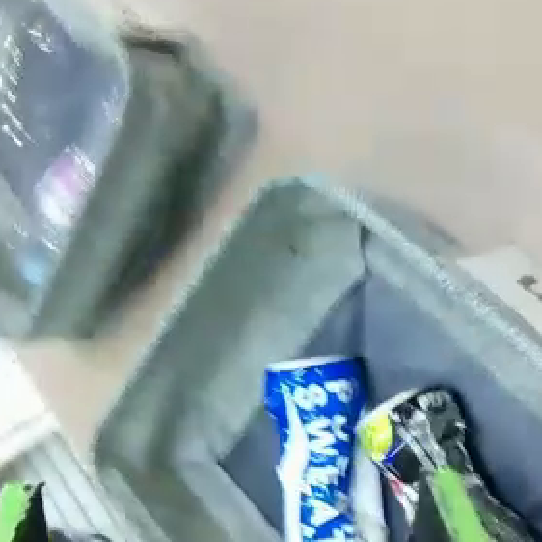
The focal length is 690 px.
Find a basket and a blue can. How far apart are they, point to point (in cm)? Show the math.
Basket: at (182, 377), depth ≈ 41.6 cm
Blue can: at (325, 475), depth ≈ 34.6 cm
Difference across the image ≈ 8.8 cm
Depth difference = 41.6 − 34.6 = 7.0 cm
Distance = √(difference across the image² + depth difference²) = √(8.8² + 7.0²) = 11.2 cm
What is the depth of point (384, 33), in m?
0.403
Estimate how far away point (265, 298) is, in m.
0.412
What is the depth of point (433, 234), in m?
0.366
